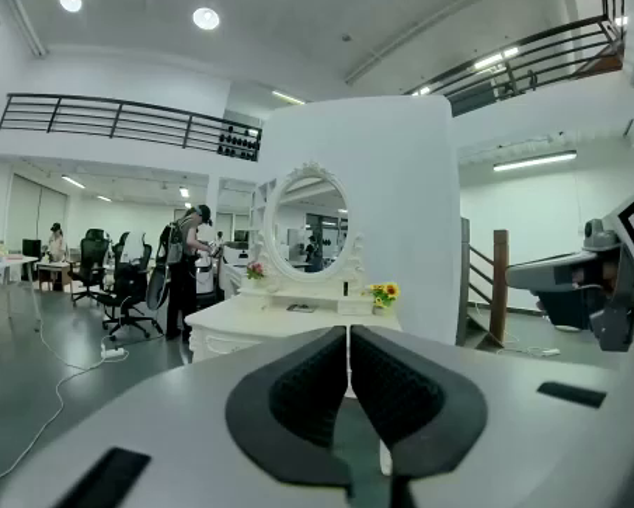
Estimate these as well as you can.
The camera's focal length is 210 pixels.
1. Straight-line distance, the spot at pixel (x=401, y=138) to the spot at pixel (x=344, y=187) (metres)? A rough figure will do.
0.6 m
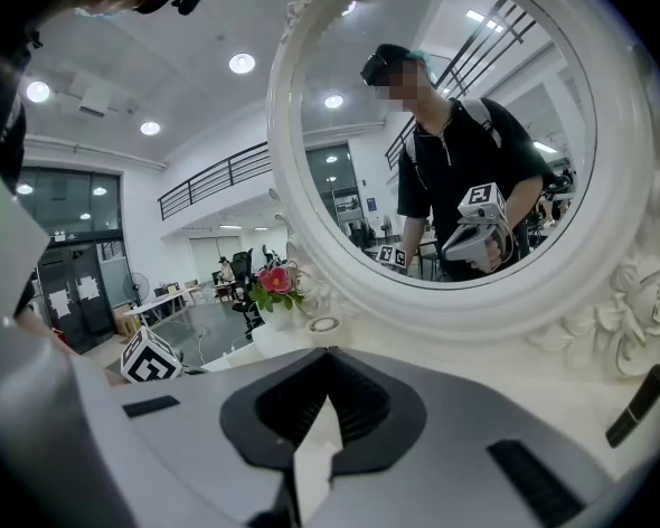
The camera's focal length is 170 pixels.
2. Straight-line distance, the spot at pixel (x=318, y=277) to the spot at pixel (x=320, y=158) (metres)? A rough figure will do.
4.1 m
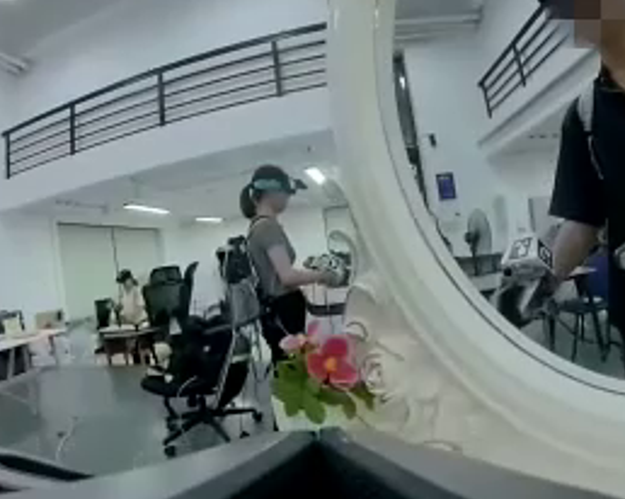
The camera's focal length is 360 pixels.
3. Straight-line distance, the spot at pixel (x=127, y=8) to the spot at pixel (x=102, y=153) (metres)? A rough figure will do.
2.1 m
